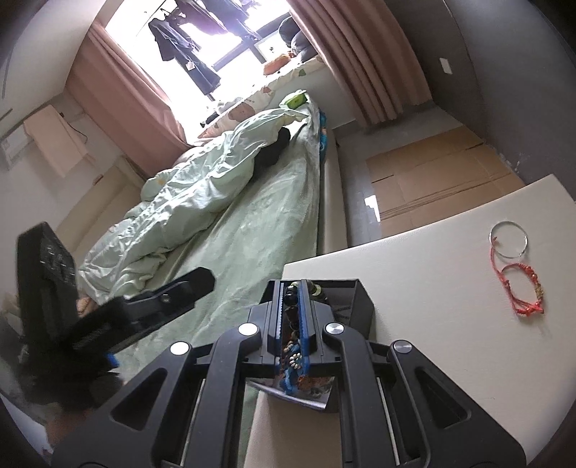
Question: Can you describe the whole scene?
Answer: A black gripper reaches over a pale tabletop in a bedroom, where an open container of small items sits near the edge and a reddish band with a metal ring lies to the right. Behind it are a bed with rumpled pale green covers, flattened cardboard on the floor, and a bright window with curtains and hanging clothes. The view is tilted.

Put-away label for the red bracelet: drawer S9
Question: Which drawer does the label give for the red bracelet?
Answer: The label gives drawer S9.

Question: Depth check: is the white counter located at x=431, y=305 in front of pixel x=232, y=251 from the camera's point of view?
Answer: Yes

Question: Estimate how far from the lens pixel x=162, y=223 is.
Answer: 0.669 m

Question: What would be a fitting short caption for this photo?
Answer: Robot gripper above a tabletop in a bedroom

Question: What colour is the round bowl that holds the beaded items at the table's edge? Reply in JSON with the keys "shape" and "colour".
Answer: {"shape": "not a round bowl but a square-cornered open box", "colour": "black"}

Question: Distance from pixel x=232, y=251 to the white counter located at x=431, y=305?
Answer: 0.388 m

